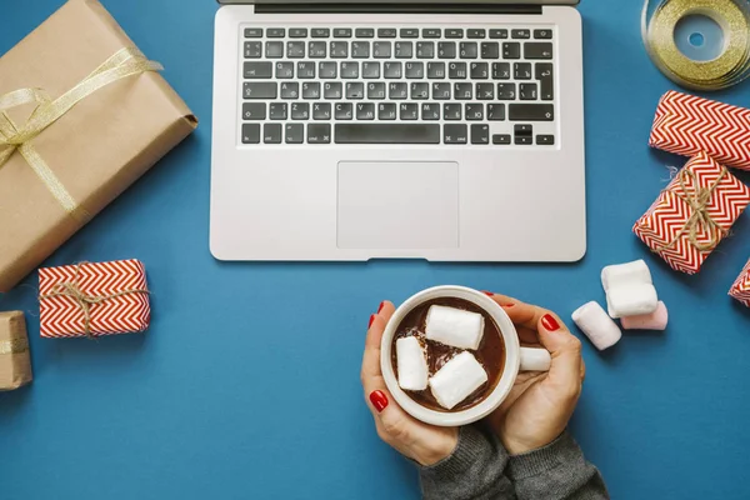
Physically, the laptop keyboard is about 0.273 m in length.
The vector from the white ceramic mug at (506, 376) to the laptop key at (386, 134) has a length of 0.242 m.
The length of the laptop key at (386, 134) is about 0.090 m.
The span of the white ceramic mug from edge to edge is 0.106 m.
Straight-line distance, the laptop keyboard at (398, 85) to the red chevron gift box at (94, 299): 0.321 m.
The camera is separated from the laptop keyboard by 0.899 m.
